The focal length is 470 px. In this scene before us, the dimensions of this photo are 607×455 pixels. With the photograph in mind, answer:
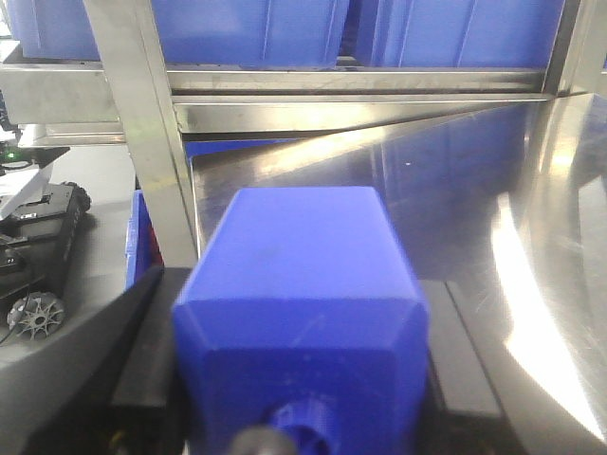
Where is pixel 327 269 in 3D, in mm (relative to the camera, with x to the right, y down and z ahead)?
(6, 11, 85)

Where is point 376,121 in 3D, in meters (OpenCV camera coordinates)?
(0.116, -0.118, 0.653)

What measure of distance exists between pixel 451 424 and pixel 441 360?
0.015 metres

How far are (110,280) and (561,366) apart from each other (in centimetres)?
143.2

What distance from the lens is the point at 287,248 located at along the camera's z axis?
96mm

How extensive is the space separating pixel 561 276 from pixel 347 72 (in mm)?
379

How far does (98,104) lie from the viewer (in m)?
0.565

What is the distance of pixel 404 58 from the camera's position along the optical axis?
684mm

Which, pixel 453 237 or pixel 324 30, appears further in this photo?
pixel 324 30

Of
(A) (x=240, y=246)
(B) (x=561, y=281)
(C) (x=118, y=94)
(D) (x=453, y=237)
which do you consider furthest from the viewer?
(C) (x=118, y=94)

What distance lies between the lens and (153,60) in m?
0.520

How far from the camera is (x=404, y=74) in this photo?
66.7 centimetres

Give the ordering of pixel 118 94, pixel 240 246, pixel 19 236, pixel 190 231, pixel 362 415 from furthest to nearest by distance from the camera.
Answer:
pixel 19 236
pixel 190 231
pixel 118 94
pixel 240 246
pixel 362 415

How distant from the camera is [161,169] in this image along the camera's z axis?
593 millimetres

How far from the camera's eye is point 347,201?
11.9 cm

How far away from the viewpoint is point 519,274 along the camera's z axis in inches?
15.74

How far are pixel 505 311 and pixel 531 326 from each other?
0.068 ft

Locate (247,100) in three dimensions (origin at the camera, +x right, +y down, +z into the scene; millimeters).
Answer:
(-57, -135, 595)

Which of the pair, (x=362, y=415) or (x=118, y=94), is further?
(x=118, y=94)

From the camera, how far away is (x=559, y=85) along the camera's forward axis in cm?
69.8

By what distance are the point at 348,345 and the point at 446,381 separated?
2.2 cm

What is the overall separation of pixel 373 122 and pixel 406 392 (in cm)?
60.0

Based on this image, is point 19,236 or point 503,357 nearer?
point 503,357
